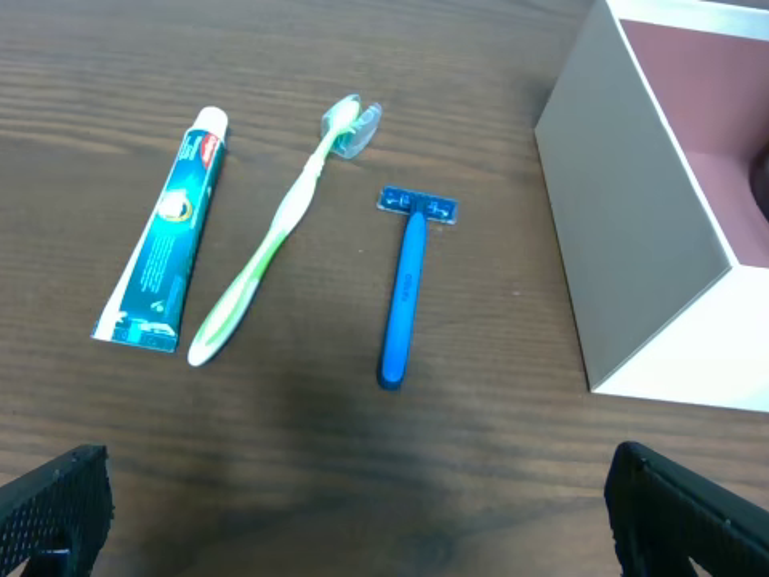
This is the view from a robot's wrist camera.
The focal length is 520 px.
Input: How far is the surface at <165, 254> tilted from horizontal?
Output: 7 degrees.
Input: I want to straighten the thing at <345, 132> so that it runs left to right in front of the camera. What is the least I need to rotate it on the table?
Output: 68 degrees.
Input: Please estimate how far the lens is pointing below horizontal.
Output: 53 degrees.
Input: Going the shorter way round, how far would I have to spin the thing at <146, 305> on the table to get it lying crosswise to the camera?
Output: 82 degrees.
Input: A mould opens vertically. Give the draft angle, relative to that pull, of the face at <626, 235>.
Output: 2 degrees.
